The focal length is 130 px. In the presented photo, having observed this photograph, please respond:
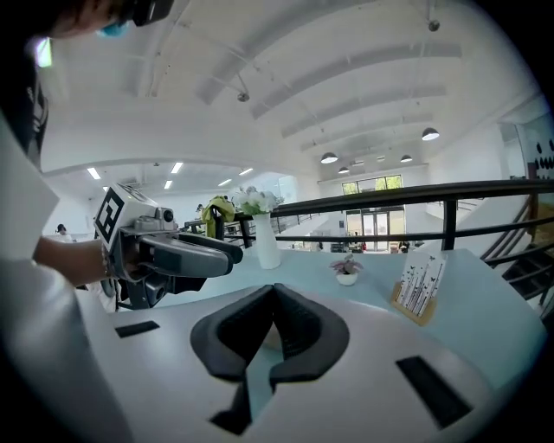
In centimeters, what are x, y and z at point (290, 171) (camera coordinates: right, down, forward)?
(59.6, -185.2, 497.9)

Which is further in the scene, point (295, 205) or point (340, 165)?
point (340, 165)

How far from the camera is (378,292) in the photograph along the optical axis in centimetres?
27.0

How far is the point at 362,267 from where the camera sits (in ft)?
1.070

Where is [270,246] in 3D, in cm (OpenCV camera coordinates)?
(-2.1, 12.0, 55.9)

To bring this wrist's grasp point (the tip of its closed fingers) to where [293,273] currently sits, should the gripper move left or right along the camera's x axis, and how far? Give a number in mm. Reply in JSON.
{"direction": "right", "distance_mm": 75}

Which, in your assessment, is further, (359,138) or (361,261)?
(359,138)

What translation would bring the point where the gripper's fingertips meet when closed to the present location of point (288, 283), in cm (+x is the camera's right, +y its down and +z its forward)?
(5.3, 16.9, 31.3)

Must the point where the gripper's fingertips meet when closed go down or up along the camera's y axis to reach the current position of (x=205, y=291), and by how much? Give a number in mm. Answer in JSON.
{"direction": "down", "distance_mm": 224}

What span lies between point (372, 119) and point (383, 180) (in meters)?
3.000

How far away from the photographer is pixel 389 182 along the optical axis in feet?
15.800

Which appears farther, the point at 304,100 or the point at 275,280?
the point at 304,100

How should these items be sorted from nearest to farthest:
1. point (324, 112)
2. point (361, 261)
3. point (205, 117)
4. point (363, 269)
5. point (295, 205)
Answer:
point (363, 269), point (361, 261), point (295, 205), point (205, 117), point (324, 112)

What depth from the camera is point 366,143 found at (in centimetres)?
441.1

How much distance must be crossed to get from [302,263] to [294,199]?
4739mm

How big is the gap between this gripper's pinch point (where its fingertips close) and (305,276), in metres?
0.387

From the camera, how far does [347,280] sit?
333mm

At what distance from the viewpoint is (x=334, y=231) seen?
591.5 cm

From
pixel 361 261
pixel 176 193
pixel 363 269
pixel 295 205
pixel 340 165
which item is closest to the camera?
pixel 363 269

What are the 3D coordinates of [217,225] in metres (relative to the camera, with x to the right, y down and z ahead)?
(-0.483, 0.058, 1.043)

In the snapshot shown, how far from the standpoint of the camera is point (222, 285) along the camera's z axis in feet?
1.509

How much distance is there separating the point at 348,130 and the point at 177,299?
584.5cm

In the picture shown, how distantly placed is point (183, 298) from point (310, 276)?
0.468m

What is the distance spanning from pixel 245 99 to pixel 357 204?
235.6 centimetres

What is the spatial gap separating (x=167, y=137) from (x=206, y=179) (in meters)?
3.548

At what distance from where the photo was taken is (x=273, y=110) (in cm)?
306.6

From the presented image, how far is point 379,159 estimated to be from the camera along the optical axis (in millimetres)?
4635
